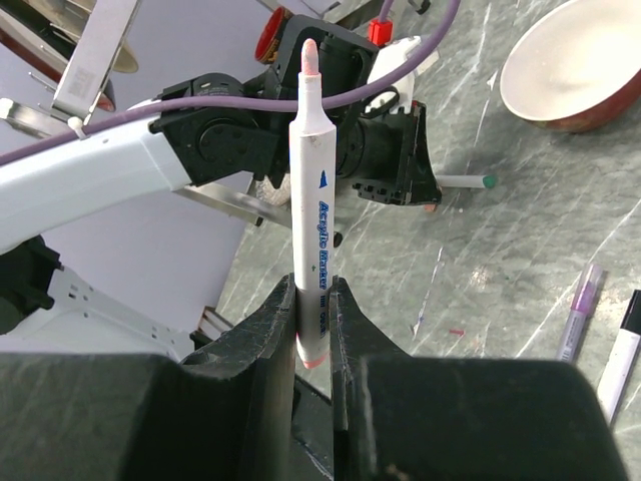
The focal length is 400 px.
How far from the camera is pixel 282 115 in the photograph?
29.7 centimetres

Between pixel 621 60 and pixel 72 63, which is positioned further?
pixel 72 63

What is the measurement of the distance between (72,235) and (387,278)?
570mm

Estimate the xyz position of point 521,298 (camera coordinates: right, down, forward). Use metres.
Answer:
(0.171, 0.053, 0.347)

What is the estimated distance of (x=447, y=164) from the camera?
0.465m

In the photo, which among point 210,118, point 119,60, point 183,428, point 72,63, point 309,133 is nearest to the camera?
point 183,428

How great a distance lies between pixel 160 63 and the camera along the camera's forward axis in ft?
2.427

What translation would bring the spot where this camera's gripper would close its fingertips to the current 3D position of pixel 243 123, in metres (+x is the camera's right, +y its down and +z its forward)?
(-0.057, -0.103, 0.140)

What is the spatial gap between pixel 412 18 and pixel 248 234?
0.489m

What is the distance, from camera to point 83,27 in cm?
40.9

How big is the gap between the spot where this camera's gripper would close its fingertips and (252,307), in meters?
0.578

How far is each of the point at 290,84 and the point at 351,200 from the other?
0.308m

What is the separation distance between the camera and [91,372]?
3.4cm

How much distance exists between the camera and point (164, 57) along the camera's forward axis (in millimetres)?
742

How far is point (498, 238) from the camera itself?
383 mm

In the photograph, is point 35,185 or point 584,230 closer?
point 35,185

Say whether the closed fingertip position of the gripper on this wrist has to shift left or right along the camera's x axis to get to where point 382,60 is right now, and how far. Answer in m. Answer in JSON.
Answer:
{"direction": "right", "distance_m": 0.045}

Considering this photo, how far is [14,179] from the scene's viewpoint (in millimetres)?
275

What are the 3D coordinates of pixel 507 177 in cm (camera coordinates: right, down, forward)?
(18.2, -6.1, 39.7)

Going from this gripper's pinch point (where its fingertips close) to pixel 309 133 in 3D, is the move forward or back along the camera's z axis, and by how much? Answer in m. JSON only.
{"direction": "back", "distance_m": 0.047}

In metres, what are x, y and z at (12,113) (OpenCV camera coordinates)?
(-0.337, -0.133, 0.415)

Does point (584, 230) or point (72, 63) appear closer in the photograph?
point (584, 230)

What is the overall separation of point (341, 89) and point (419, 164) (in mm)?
147

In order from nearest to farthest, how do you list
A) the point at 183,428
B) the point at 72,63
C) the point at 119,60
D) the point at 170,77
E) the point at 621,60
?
the point at 183,428 < the point at 621,60 < the point at 72,63 < the point at 119,60 < the point at 170,77

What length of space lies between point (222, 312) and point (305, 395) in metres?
0.330

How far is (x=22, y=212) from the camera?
0.289m

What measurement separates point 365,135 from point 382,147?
2.1 cm
